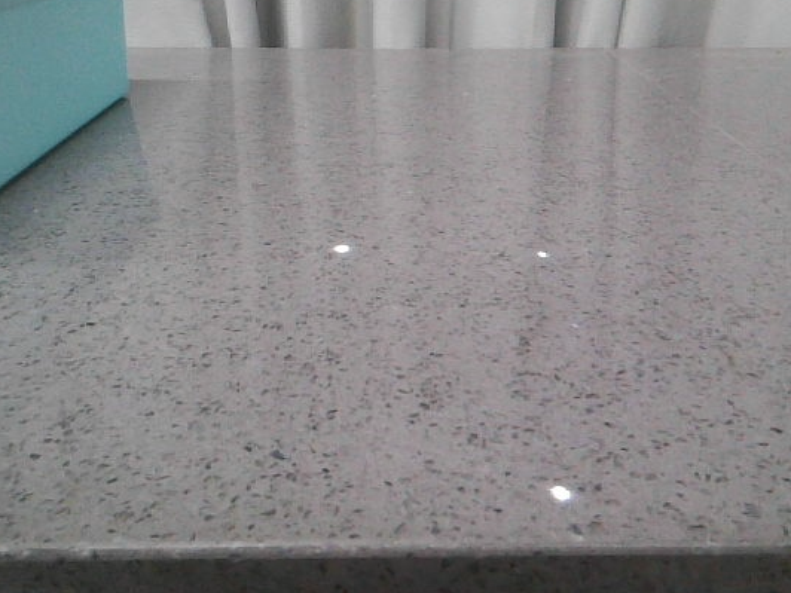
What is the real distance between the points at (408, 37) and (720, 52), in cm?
35.1
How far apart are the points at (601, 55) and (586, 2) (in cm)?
5.6
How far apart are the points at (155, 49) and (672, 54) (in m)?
0.543
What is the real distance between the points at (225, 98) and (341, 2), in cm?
17.3
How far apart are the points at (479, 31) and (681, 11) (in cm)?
21.5
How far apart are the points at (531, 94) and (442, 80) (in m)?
0.126
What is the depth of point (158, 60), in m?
0.756
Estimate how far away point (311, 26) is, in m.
0.763
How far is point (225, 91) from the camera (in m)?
0.839
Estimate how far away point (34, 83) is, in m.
0.404
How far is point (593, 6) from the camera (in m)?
0.739
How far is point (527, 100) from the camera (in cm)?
76.6
